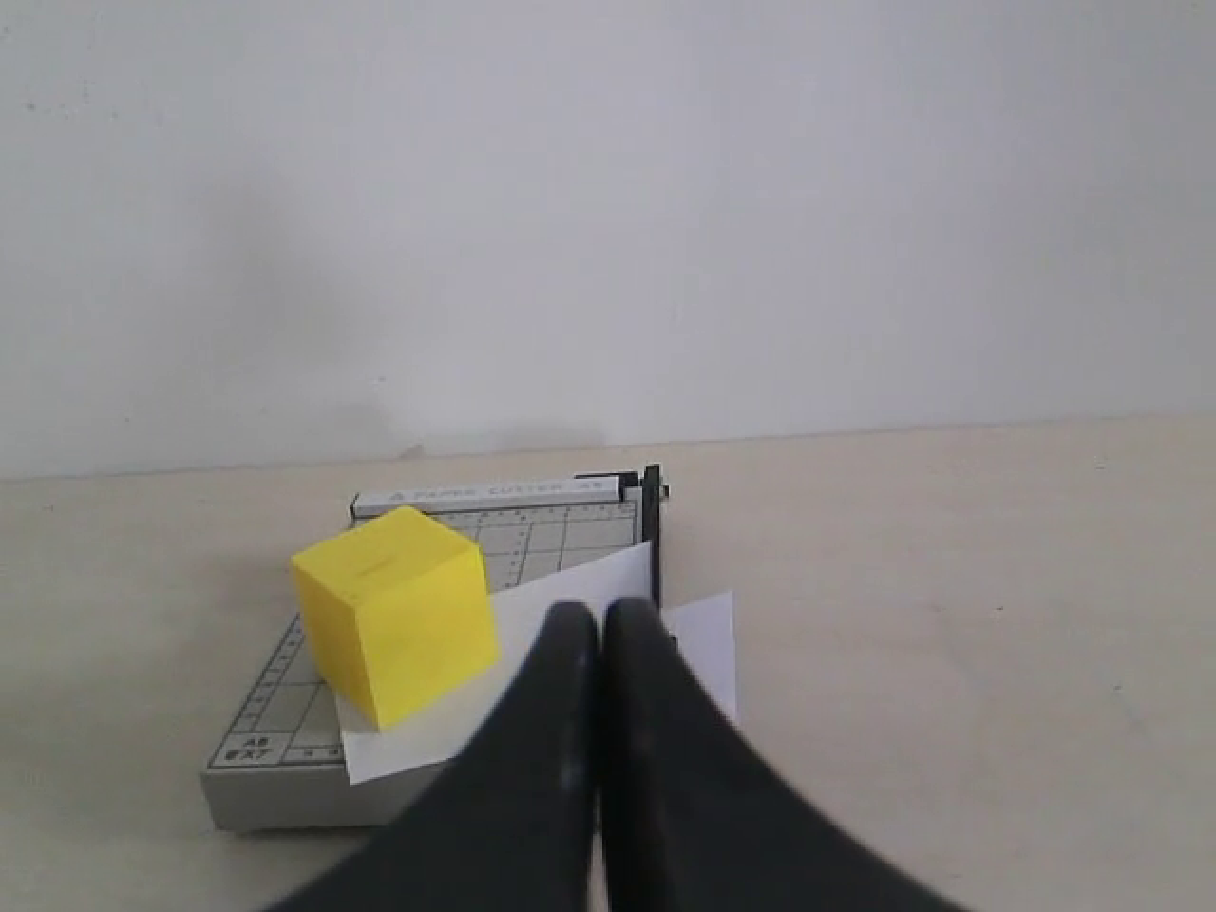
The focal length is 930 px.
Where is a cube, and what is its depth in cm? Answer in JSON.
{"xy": [394, 612], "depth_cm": 37.8}
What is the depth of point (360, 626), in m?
0.37
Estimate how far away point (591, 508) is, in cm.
54.7
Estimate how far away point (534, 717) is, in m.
0.09
